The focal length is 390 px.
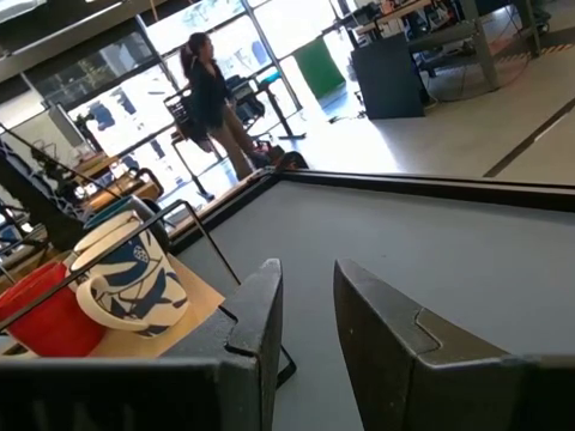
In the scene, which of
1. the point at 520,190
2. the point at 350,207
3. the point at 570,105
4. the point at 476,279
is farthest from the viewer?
the point at 570,105

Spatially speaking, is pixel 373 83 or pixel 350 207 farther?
pixel 373 83

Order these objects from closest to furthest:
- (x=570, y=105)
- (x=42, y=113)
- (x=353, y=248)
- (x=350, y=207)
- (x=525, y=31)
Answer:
(x=353, y=248), (x=350, y=207), (x=570, y=105), (x=525, y=31), (x=42, y=113)

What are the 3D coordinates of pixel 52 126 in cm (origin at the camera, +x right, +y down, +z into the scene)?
(-210.3, -79.8, 341.9)

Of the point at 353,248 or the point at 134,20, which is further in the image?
the point at 134,20

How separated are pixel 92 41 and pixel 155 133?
1021 millimetres

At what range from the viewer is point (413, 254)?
0.400 m

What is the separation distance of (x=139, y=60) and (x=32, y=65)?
0.945 metres

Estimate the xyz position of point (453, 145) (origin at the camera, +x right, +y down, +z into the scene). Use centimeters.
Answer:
(102.1, -43.2, 241.3)

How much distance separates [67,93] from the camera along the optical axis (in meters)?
3.643

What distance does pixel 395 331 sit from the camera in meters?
0.068

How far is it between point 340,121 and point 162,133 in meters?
1.808

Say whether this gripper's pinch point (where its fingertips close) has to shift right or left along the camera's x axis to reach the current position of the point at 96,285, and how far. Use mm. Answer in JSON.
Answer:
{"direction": "left", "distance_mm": 183}

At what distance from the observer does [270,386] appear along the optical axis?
0.237 feet

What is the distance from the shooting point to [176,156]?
383.5cm

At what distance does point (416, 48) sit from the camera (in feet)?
10.231

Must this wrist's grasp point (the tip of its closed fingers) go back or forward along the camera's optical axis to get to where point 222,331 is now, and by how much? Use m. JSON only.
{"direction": "back", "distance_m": 0.044}

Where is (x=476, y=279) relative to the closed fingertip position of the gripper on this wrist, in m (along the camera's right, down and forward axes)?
(0.151, 0.036, 0.222)

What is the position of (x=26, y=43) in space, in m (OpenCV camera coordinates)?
(-2.369, -1.563, 3.457)

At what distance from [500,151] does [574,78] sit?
86.9 centimetres

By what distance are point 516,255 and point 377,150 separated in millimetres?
2717

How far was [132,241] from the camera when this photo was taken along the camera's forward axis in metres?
0.371

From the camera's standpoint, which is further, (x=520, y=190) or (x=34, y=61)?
(x=34, y=61)

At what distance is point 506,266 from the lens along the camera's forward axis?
32.8cm

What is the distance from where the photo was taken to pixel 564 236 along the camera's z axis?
0.325 metres

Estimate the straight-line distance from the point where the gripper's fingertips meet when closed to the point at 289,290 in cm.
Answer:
34.9

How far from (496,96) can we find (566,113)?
0.683 m
